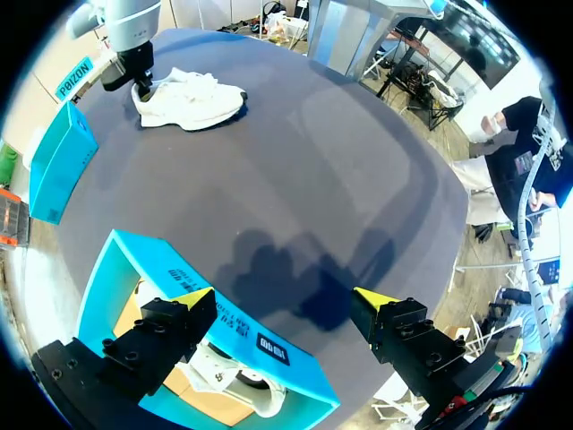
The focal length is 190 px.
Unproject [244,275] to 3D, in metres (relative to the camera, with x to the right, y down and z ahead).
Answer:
(-0.068, 0.096, 0.309)

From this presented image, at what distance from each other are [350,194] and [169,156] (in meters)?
0.387

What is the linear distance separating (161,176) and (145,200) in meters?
0.061

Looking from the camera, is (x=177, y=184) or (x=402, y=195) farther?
(x=402, y=195)

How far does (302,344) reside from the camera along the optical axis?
0.960 ft

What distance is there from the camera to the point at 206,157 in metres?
0.343

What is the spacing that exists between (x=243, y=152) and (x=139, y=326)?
350 millimetres

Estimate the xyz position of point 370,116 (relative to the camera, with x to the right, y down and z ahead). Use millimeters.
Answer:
(224, -269, 409)

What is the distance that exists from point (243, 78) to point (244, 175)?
30.2 cm

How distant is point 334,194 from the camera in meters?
0.354

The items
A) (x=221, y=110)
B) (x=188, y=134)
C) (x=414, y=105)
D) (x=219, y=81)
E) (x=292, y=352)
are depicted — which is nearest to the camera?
(x=292, y=352)

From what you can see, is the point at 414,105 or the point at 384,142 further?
the point at 414,105

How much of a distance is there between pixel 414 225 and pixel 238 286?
397 millimetres

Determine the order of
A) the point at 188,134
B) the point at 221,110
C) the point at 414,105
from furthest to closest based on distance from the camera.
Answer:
1. the point at 414,105
2. the point at 188,134
3. the point at 221,110

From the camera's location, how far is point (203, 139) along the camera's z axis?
35.0 cm

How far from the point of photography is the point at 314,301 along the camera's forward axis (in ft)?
1.023

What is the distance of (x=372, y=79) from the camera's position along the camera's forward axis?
152.3cm

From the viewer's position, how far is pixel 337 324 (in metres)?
0.306

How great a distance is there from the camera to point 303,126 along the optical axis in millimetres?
378

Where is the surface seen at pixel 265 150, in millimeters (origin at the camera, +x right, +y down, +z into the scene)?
(-39, -135, 357)

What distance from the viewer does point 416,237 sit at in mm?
358

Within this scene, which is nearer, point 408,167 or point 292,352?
point 292,352

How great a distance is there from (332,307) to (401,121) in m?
0.528
